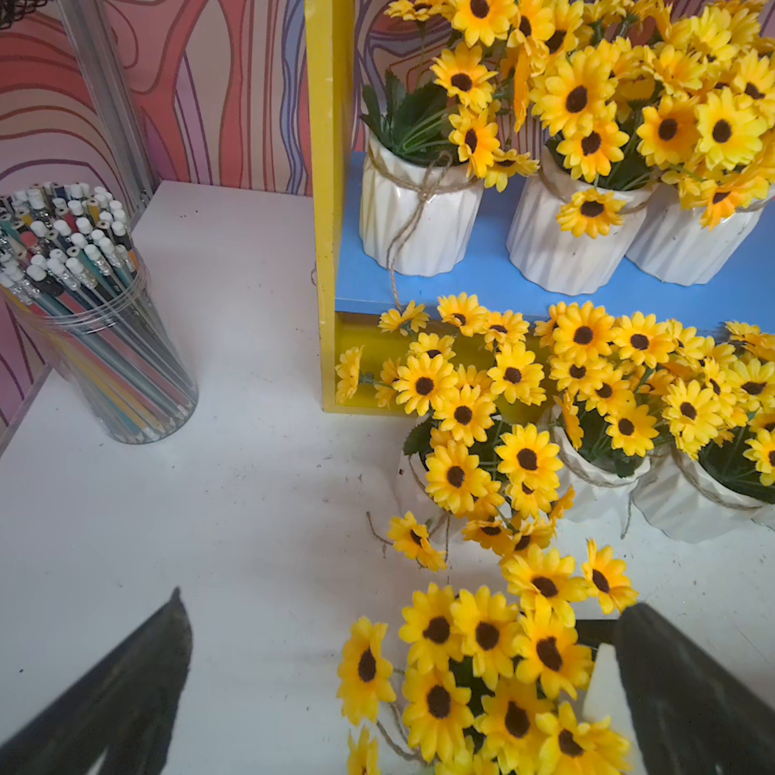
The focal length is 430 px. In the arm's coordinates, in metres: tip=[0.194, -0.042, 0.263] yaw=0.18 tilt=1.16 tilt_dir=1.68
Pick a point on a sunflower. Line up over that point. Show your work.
Sunflower: at (365, 671)
Going straight down, the gripper lands at: (357, 692)
Error right in the picture ~ 0.003 m
Error up in the picture ~ 0.009 m
Picture right, in the arm's axes = (cos(yaw), sin(yaw)) = (cos(0.18), sin(0.18)) = (0.984, 0.179)
Picture up, in the arm's axes = (-sin(yaw), cos(yaw)) = (-0.179, 0.984)
Move = error right * picture right + error up * picture up = 0.003 * (0.984, 0.179) + 0.009 * (-0.179, 0.984) = (0.001, 0.009) m
Target = tip + move = (0.194, -0.042) + (0.001, 0.009) = (0.195, -0.033) m
Distance to move = sqrt(0.001**2 + 0.009**2) = 0.009 m
Lined up before the move (within 0.02 m)? 0.009 < 0.02, so yes
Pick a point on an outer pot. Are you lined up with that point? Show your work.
Outer pot: at (433, 248)
Going straight down, the gripper lands at: (357, 692)
Error right in the picture ~ 0.037 m
Error up in the picture ~ 0.248 m
Picture right, in the arm's axes = (cos(yaw), sin(yaw)) = (cos(0.18), sin(0.18)) = (0.984, 0.179)
Picture up, in the arm's axes = (-sin(yaw), cos(yaw)) = (-0.179, 0.984)
Move = error right * picture right + error up * picture up = 0.037 * (0.984, 0.179) + 0.248 * (-0.179, 0.984) = (-0.008, 0.251) m
Target = tip + move = (0.194, -0.042) + (-0.008, 0.251) = (0.186, 0.209) m
Distance to move = sqrt((-0.008)**2 + 0.251**2) = 0.251 m
Lined up (within 0.02 m)? 0.251 >= 0.02, so no
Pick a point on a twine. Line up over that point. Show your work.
Twine: at (433, 173)
Going straight down, the gripper lands at: (357, 692)
Error right in the picture ~ 0.026 m
Error up in the picture ~ 0.248 m
Picture right, in the arm's axes = (cos(yaw), sin(yaw)) = (cos(0.18), sin(0.18)) = (0.984, 0.179)
Picture up, in the arm's axes = (-sin(yaw), cos(yaw)) = (-0.179, 0.984)
Move = error right * picture right + error up * picture up = 0.026 * (0.984, 0.179) + 0.248 * (-0.179, 0.984) = (-0.019, 0.249) m
Target = tip + move = (0.194, -0.042) + (-0.019, 0.249) = (0.175, 0.207) m
Distance to move = sqrt((-0.019)**2 + 0.249**2) = 0.250 m
Lined up before the move (within 0.02 m)? 0.250 >= 0.02, so no
